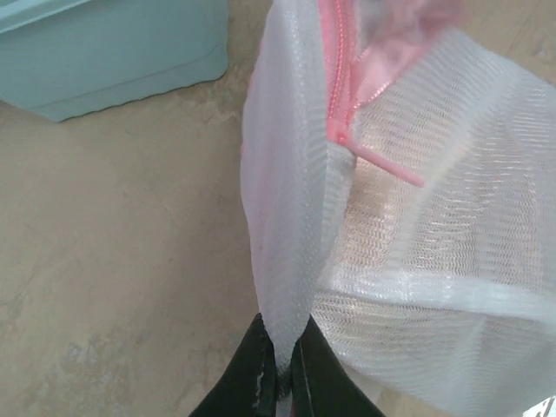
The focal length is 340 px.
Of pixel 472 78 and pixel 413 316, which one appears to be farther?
pixel 472 78

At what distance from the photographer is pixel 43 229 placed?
0.371 meters

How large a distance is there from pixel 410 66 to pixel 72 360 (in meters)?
0.397

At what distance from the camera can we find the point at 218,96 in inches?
14.09

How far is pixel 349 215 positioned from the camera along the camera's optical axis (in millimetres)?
236

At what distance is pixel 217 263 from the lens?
0.297 m

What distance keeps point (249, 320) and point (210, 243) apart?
3.02 inches

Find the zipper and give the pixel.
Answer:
[337,78]

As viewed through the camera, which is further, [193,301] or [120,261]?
[120,261]

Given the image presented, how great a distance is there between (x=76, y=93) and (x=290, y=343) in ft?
1.274

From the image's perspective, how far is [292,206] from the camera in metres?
0.081

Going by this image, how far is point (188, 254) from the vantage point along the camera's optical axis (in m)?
0.309

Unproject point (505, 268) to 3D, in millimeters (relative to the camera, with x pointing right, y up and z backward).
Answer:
(155, -41, -230)

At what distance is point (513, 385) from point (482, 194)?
0.129 meters

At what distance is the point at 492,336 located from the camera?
21.7 cm

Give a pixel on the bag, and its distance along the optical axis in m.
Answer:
(395,22), 0.299 m

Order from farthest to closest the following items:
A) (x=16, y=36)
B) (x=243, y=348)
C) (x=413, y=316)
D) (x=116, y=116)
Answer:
(x=116, y=116), (x=16, y=36), (x=413, y=316), (x=243, y=348)

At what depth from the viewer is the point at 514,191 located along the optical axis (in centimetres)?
24.5

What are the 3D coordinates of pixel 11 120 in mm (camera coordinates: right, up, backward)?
(-359, 120, -451)
